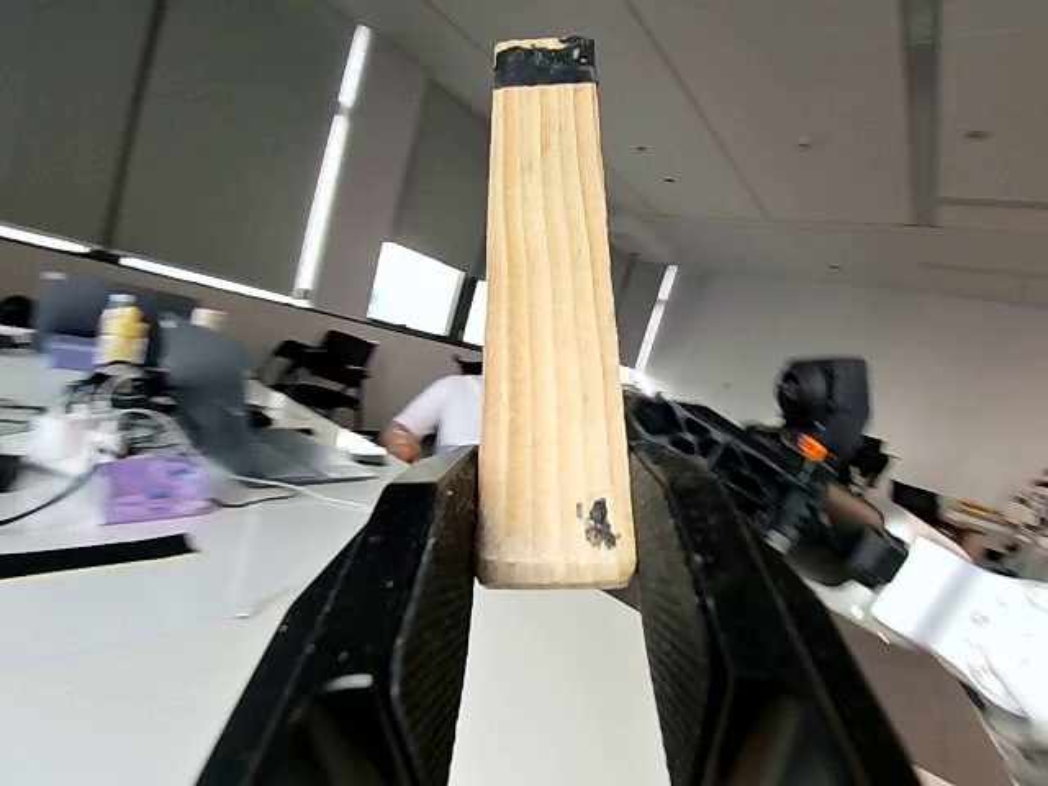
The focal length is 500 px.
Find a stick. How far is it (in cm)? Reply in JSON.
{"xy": [554, 470], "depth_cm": 9.3}
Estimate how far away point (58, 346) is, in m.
1.18
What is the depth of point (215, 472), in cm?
81.9
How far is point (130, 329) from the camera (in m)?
1.10
